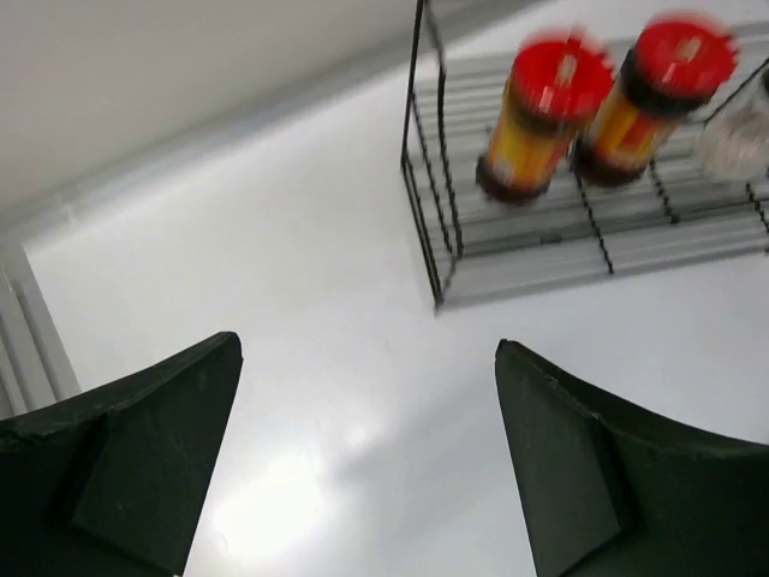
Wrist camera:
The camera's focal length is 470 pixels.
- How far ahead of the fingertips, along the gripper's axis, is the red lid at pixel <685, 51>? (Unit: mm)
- About 257 mm along the axis.
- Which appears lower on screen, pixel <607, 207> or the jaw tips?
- The jaw tips are lower in the picture.
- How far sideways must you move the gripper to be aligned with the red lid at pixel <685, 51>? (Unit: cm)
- Just about 21.4 cm right.
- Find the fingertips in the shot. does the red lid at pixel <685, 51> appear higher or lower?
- In the shot, the red lid at pixel <685, 51> appears higher than the fingertips.
